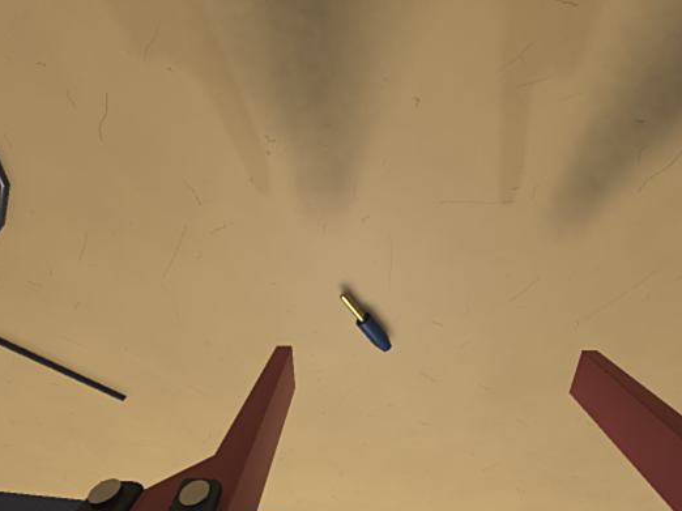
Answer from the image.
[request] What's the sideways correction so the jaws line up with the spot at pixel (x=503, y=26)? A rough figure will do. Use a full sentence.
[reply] Lining my fingers up with the spot at pixel (x=503, y=26) takes a sideways move of 21 mm right.
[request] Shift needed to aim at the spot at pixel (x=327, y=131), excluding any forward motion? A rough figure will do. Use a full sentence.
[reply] Relative to where the gripper currently aims, the spot at pixel (x=327, y=131) lies 37 mm left and 73 mm up.
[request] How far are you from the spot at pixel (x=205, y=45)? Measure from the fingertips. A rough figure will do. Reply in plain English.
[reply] Distance from the fingertips to the spot at pixel (x=205, y=45): 133 mm.
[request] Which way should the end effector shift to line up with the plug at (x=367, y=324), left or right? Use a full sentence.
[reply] From the hand's current position, the plug at (x=367, y=324) is to the left.
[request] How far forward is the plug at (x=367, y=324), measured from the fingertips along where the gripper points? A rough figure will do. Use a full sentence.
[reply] The along-axis distance from the fingertips to the plug at (x=367, y=324) works out to 58 mm.
